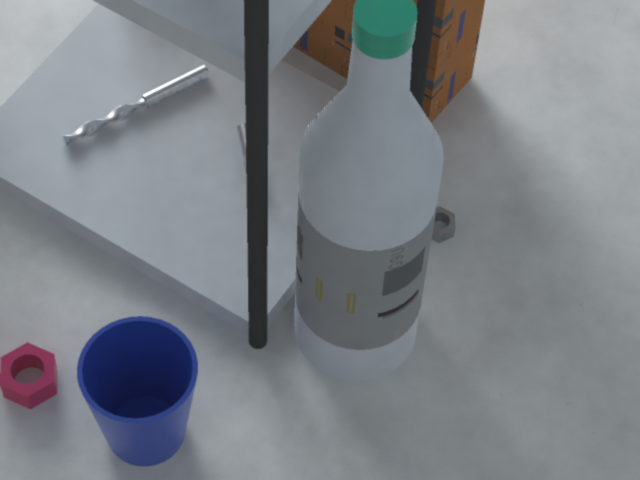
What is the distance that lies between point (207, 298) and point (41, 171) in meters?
0.143

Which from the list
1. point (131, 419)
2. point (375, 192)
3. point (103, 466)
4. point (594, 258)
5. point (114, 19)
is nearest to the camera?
point (375, 192)

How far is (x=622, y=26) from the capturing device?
1172mm

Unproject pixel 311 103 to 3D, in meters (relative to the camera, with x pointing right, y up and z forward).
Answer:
(-0.006, 0.091, 1.106)

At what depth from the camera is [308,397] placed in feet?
3.308

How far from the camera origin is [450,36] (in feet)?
3.459

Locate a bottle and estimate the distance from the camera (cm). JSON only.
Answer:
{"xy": [366, 206], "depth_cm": 85.6}

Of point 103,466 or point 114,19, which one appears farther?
point 114,19

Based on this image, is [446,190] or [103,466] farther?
[446,190]

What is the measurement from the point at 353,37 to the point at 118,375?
0.944 feet

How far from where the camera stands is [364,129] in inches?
32.71

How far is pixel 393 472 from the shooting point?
0.983 metres

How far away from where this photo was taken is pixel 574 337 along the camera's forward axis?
1.036 m

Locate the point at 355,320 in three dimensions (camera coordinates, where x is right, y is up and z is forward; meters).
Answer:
(0.020, -0.046, 0.952)

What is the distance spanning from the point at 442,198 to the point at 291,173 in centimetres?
10.1

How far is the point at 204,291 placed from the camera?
102.6cm

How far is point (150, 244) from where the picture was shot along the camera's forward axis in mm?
1043

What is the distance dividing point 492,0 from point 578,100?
0.337 feet
